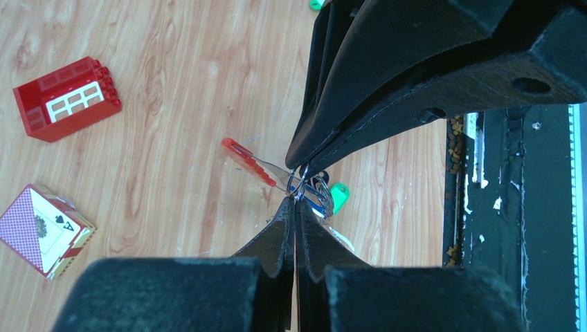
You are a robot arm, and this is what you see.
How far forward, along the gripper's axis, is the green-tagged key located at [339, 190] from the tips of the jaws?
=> 11.1 cm.
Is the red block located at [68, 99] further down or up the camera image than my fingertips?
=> Up.
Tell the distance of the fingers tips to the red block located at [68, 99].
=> 38.6 cm.
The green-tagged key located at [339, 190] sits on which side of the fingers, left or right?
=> Right.
